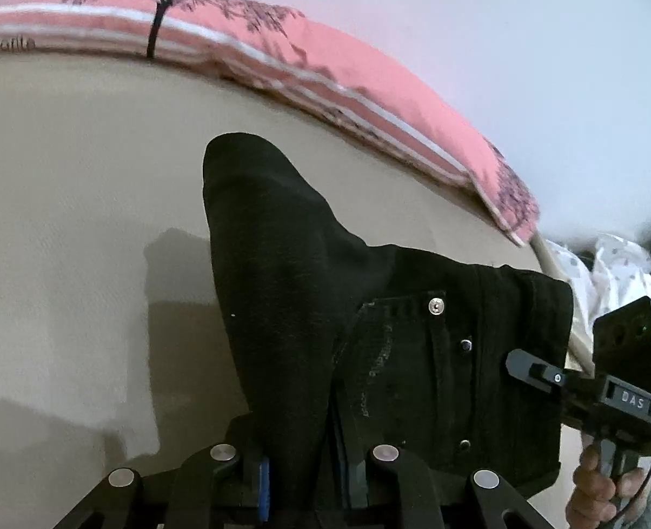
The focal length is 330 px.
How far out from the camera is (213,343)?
17.4 centimetres

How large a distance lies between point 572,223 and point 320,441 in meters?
1.10

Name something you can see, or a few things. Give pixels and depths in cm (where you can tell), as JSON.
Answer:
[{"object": "pink striped blanket", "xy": [301, 60], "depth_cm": 26.1}, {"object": "beige bed", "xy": [4, 217]}]

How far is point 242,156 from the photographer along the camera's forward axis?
0.12 metres

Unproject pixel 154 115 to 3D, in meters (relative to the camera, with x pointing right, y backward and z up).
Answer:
(-0.129, -0.218, 0.121)

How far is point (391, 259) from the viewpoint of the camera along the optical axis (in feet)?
0.55

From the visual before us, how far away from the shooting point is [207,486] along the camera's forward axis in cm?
6.1

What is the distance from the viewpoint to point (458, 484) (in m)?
0.07

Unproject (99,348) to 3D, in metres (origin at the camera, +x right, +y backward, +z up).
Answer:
(-0.113, -0.136, -0.039)

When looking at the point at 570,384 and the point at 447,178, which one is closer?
the point at 570,384

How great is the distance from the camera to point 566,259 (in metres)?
0.81

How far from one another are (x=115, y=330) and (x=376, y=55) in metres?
0.35

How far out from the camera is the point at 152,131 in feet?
0.69

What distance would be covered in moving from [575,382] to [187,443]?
0.23 m

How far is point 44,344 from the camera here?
0.12 m

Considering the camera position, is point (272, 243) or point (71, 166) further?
point (71, 166)

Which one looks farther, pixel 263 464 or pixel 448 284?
pixel 448 284

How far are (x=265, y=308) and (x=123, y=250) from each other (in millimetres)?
122
